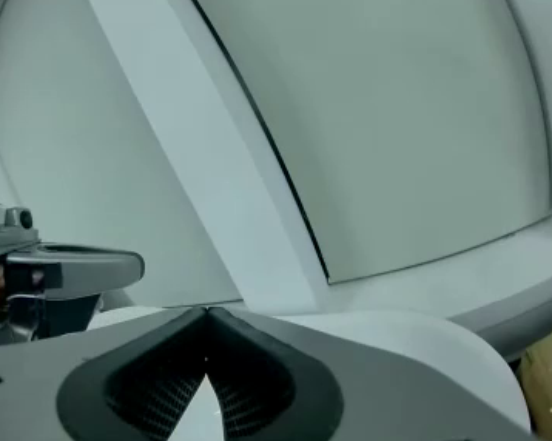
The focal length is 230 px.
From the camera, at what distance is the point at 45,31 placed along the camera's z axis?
0.513 m

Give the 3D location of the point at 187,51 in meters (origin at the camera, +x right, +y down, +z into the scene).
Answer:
(-0.176, -0.376, 0.410)

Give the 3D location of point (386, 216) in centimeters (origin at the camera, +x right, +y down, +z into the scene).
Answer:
(32.2, -0.7, 68.9)

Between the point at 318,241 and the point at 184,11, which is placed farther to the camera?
the point at 318,241

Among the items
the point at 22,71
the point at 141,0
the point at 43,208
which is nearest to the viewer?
the point at 141,0

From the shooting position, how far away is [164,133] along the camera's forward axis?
50.8cm

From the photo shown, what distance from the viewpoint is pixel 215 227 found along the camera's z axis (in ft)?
1.976

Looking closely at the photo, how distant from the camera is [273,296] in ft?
2.199

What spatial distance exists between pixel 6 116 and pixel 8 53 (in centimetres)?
42.6

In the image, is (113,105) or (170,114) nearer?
(170,114)

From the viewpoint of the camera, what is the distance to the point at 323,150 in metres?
0.639

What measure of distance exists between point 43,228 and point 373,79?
1979 mm

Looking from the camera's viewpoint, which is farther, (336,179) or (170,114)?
(336,179)

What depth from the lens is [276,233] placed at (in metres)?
0.574

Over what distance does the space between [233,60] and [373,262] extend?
2.437ft

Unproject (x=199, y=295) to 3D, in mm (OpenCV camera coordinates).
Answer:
(-326, 341, 983)

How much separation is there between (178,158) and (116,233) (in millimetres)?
686

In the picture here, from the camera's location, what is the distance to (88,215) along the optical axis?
92.3 cm

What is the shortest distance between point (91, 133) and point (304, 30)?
88.6cm

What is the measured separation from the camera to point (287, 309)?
2.235 feet

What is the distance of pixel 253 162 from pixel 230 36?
38.9 cm

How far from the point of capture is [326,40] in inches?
19.95

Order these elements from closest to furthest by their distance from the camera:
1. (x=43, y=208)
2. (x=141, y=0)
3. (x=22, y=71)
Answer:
(x=141, y=0) → (x=22, y=71) → (x=43, y=208)
